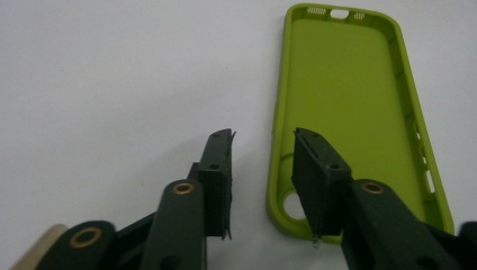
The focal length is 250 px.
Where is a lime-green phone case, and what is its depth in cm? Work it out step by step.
Location: (347, 98)
Opposite edges: (275, 122), (422, 116)
Size in the image = √((422 - 275)² + (122 - 116)²) = 147 px
Real size ≈ 8.1 cm
Distance from the camera = focal length · real size / size in the image = 250 · 8.1 / 147 = 13.8 cm
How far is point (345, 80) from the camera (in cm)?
15.3
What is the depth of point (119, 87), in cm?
14.7
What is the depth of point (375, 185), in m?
0.07
